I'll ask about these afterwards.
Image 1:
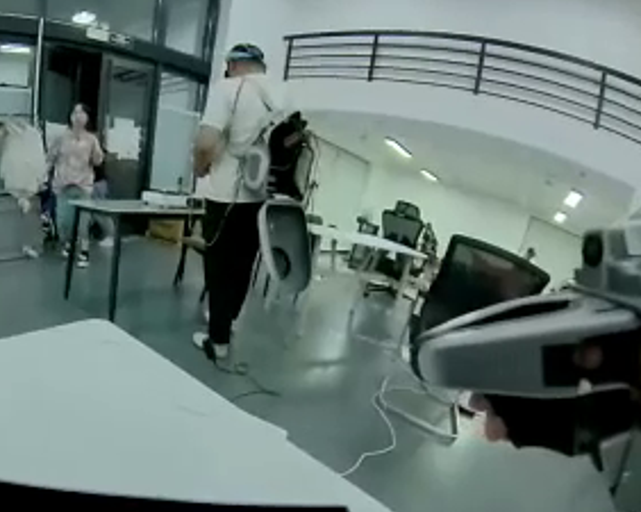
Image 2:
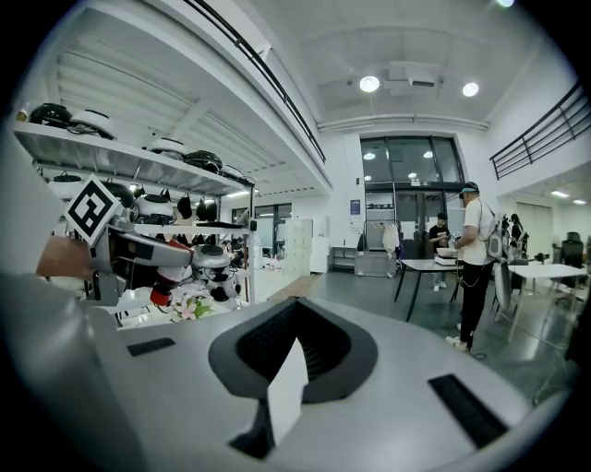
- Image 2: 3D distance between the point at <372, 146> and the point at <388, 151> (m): 0.57
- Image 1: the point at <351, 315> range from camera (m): 3.23
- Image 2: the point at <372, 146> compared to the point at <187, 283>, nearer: point at <187, 283>
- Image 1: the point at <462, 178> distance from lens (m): 6.23
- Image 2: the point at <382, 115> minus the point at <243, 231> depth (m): 1.91
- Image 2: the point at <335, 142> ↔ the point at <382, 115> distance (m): 1.80
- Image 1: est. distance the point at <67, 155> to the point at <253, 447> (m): 3.64
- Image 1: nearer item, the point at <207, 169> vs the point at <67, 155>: point at <207, 169>
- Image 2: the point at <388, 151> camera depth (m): 3.79
